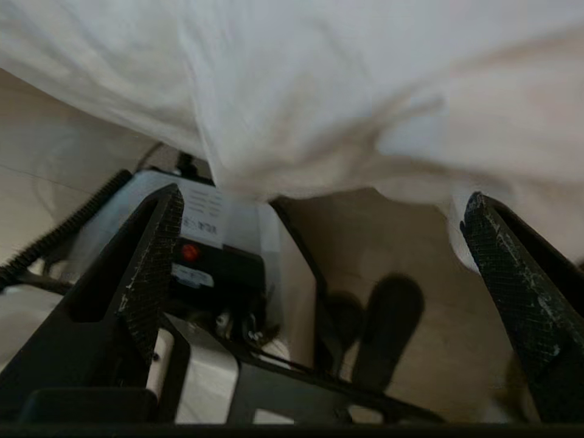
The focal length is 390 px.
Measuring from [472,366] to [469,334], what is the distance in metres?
0.078

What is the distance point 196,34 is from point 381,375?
2.679 feet

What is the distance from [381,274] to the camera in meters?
0.885

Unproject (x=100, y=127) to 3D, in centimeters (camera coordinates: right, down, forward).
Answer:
(-44.4, -21.3, 91.1)

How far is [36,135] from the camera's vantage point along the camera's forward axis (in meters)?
0.948

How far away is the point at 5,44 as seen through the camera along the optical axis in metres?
0.387

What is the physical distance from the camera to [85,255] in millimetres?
699

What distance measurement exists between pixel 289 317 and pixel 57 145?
712 mm

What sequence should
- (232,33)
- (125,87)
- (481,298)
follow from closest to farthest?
(232,33), (125,87), (481,298)

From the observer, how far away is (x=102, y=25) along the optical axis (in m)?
0.337

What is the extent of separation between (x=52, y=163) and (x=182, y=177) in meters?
0.479

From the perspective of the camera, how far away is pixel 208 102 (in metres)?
0.284

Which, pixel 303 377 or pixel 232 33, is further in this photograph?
pixel 303 377

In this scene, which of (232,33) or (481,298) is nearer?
(232,33)

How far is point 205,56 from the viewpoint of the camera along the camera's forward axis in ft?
0.920

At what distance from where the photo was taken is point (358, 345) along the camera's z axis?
0.887 metres

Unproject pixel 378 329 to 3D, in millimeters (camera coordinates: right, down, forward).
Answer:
(191, 245, 869)
